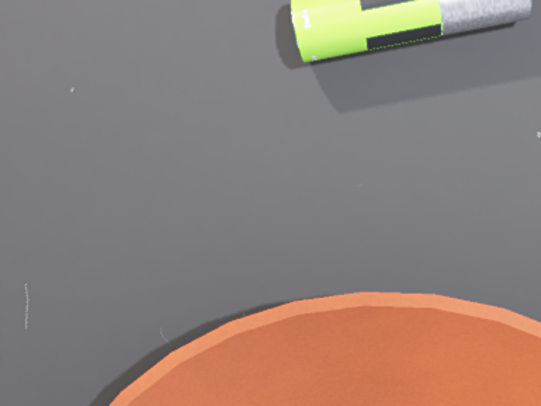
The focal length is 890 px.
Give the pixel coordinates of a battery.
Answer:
(413, 7)

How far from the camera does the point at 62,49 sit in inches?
8.33

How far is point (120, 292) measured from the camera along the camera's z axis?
0.719ft

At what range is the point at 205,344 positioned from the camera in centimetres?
19.4

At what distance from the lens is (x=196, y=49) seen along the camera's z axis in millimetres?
208

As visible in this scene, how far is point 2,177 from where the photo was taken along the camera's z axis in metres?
0.218
